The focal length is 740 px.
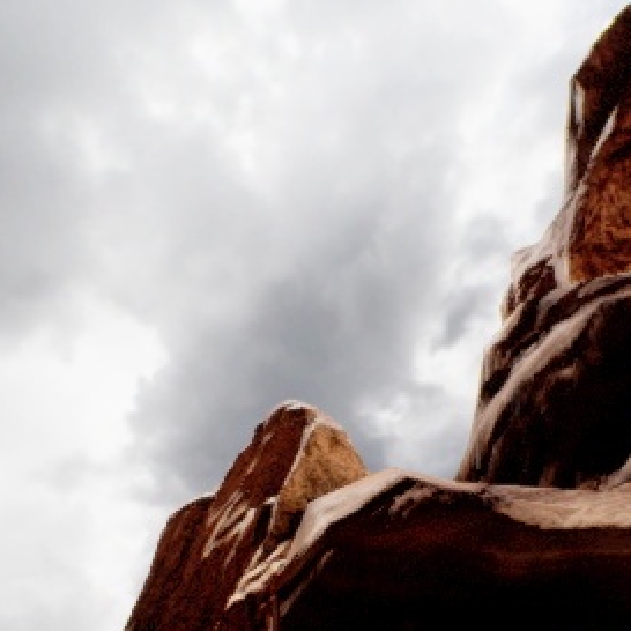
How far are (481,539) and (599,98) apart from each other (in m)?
32.2

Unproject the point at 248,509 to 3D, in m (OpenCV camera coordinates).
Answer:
(-2.08, 6.20, 22.66)

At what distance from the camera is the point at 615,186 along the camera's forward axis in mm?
28667

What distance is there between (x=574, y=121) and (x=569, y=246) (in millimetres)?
6828

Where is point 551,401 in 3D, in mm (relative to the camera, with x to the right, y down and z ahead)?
(2513, 941, 7678)

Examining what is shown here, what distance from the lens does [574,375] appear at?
24.9 feet

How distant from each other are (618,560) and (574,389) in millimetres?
4379

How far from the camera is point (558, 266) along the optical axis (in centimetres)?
3052

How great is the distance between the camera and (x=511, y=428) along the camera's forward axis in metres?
8.03

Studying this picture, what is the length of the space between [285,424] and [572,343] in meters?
17.3

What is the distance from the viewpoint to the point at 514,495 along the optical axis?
499cm

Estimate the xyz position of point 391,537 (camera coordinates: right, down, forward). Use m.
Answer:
(0.45, 1.31, 4.14)

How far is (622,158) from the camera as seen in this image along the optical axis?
2898cm

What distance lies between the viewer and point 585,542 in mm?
3555

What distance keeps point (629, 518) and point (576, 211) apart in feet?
91.3

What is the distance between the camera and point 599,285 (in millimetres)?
9868

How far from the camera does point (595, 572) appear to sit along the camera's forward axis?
3.32 meters
